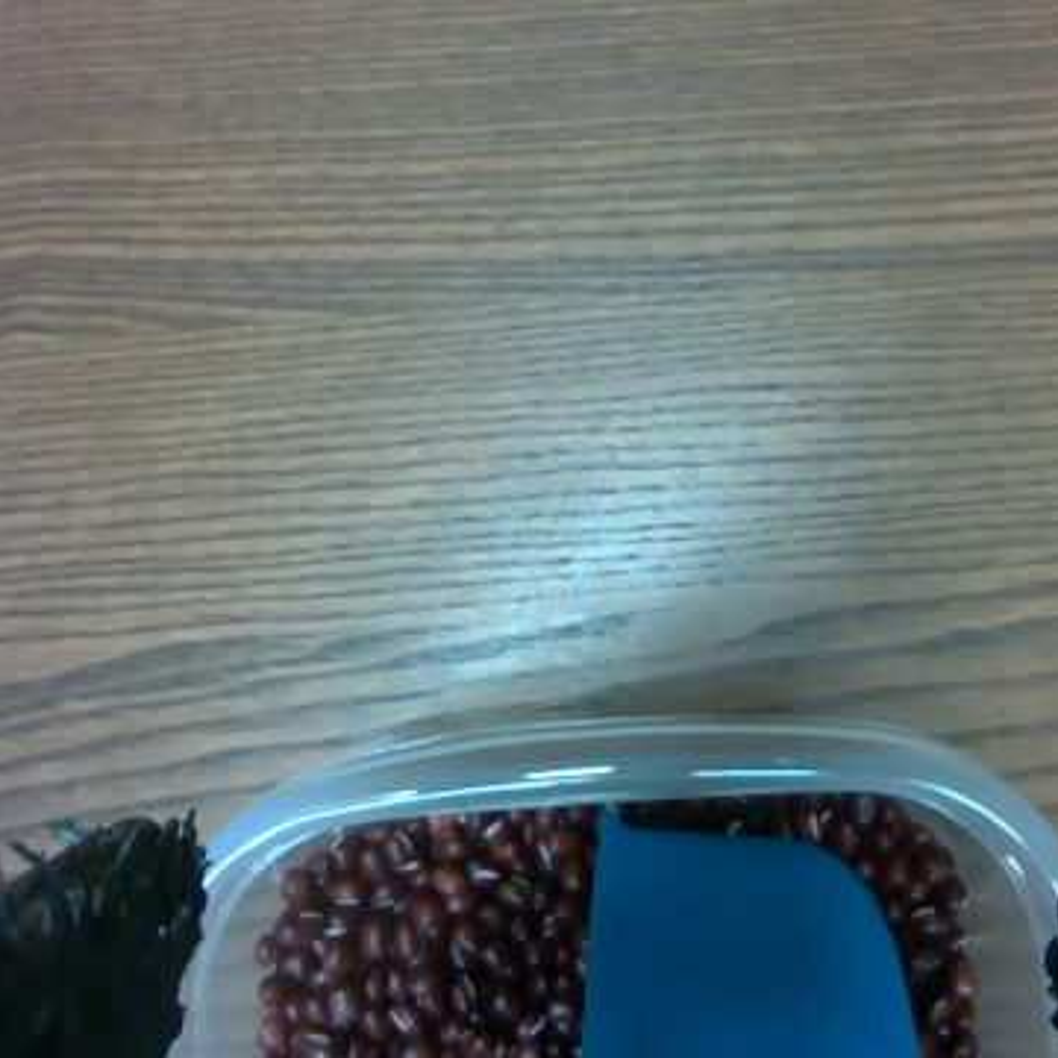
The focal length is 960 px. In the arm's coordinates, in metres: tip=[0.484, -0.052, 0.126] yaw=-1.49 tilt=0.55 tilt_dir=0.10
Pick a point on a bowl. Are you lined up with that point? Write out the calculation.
Bowl: at (589, 762)
Spot straight below the gripper: (647, 786)
Error right in the image ~ -0.010 m
Error up in the image ~ 0.004 m
Image right, in the arm's axes = (cos(yaw), sin(yaw)) = (cos(-1.49), sin(-1.49)) = (0.081, -0.997)
Image up, in the arm's axes = (-sin(yaw), cos(yaw)) = (0.997, 0.081)
Move = error right * image right + error up * image up = -0.010 * (0.081, -0.997) + 0.004 * (0.997, 0.081) = (0.003, 0.010) m
New position = tip + move = (0.484, -0.052) + (0.003, 0.010) = (0.487, -0.042) m
Distance to move = sqrt(0.003**2 + 0.010**2) = 0.010 m
Lined up (within 0.02 m)? 0.010 < 0.02, so yes
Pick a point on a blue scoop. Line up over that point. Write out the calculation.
Blue scoop: at (742, 941)
Spot straight below the gripper: (647, 786)
Error right in the image ~ 0.014 m
Error up in the image ~ -0.022 m
Image right, in the arm's axes = (cos(yaw), sin(yaw)) = (cos(-1.49), sin(-1.49)) = (0.081, -0.997)
Image up, in the arm's axes = (-sin(yaw), cos(yaw)) = (0.997, 0.081)
Move = error right * image right + error up * image up = 0.014 * (0.081, -0.997) + (-0.022) * (0.997, 0.081) = (-0.021, -0.016) m
New position = tip + move = (0.484, -0.052) + (-0.021, -0.016) = (0.463, -0.068) m
Distance to move = sqrt((-0.021)**2 + (-0.016)**2) = 0.026 m
Lined up before the move (within 0.02 m)? 0.026 >= 0.02, so no
